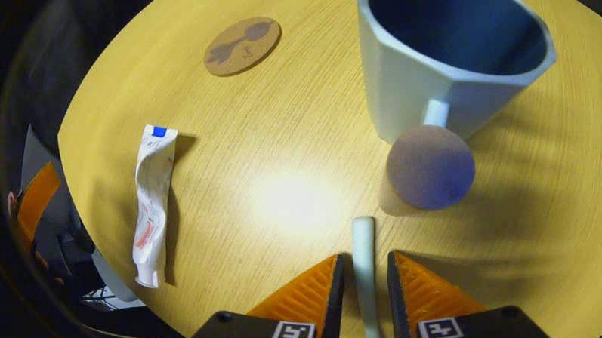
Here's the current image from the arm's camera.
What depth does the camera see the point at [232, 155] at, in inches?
6.9 inches.
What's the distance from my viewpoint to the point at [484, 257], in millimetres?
109 millimetres.
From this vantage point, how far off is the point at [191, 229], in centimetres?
17.5 centimetres.
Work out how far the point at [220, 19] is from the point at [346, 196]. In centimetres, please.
26.6 centimetres.
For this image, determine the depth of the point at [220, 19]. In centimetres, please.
22.6 centimetres.
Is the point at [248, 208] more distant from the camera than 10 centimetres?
Yes.
